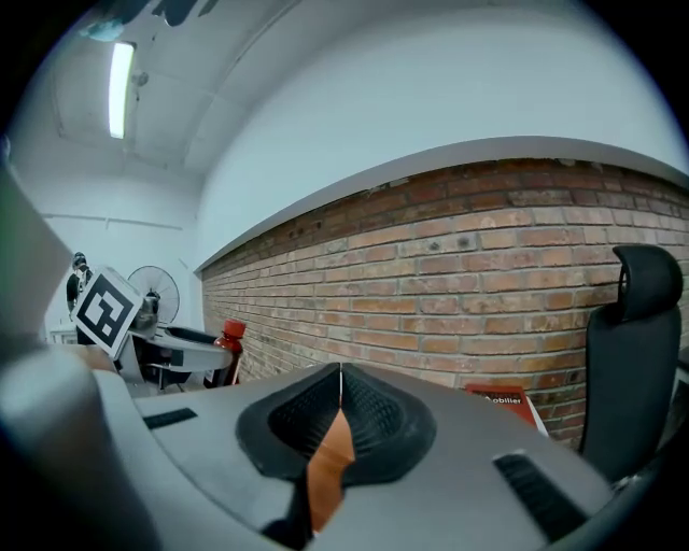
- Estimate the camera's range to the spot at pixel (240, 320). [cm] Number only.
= 109.1
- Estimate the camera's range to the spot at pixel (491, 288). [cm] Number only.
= 34.8
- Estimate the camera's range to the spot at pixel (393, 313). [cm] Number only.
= 49.8
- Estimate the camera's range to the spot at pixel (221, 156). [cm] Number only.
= 146.8
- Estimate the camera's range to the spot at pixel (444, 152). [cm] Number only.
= 31.5
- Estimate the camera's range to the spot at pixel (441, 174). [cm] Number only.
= 41.5
